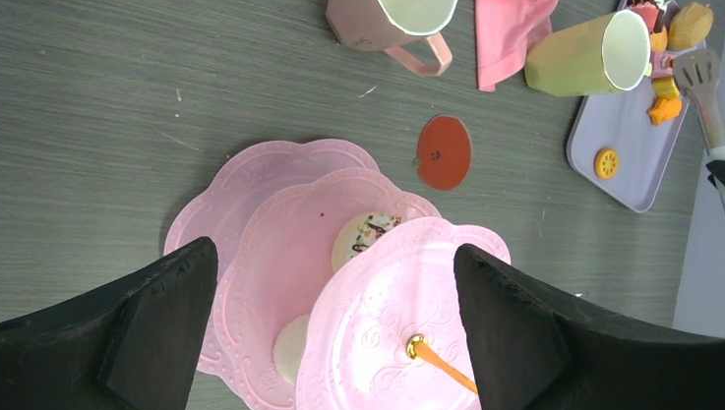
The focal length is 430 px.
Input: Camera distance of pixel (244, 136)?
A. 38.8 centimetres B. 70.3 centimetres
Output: A
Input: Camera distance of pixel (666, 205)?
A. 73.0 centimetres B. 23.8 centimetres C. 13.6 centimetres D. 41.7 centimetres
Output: A
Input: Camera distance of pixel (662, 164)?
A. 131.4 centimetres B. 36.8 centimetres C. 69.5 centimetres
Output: C
